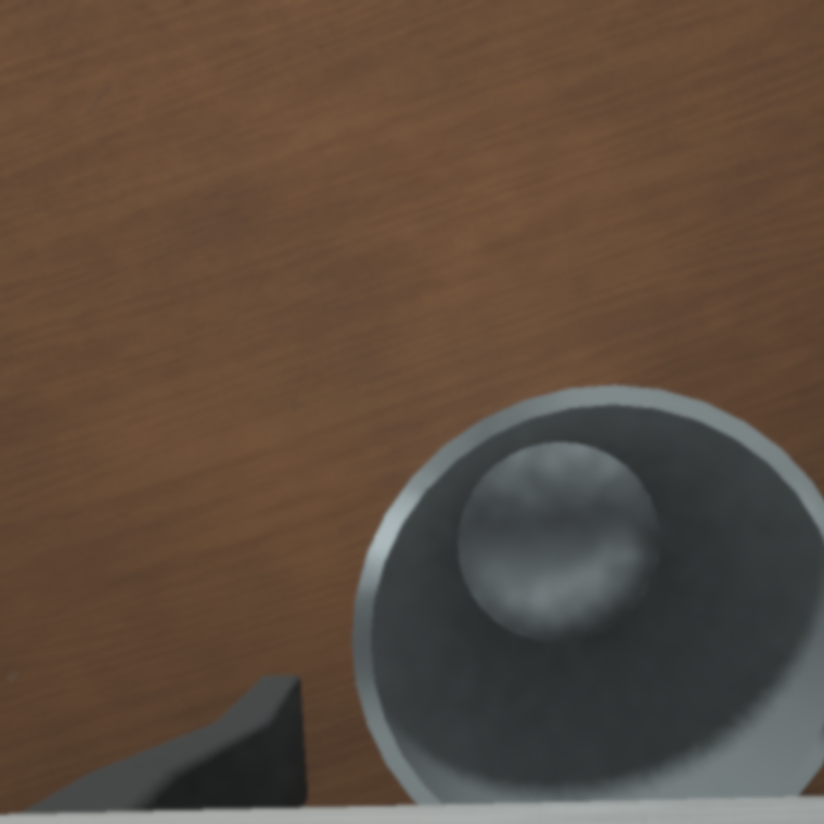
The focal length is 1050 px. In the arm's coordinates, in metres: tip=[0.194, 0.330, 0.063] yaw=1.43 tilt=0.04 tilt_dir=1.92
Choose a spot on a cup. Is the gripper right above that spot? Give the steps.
Cup: pixel (606, 610)
Going straight down, the gripper lands at: (545, 593)
Error right in the picture ≈ 0.015 m
Error up in the picture ≈ -0.005 m
Picture right, in the arm's axes = (cos(yaw), sin(yaw)) = (cos(1.43), sin(1.43)) = (0.140, 0.990)
Picture up, in the arm's axes = (-sin(yaw), cos(yaw)) = (-0.990, 0.140)
Move = error right × picture right + error up × picture up = 0.015 × (0.140, 0.990) + (-0.005) × (-0.990, 0.140) = (0.007, 0.014) m
New position = tip + move = (0.194, 0.330) + (0.007, 0.014) = (0.201, 0.344) m
Length of the move = √(0.007² + 0.014²) = 0.016 m
Lined up (within 0.02 m)? 0.016 < 0.02, so yes
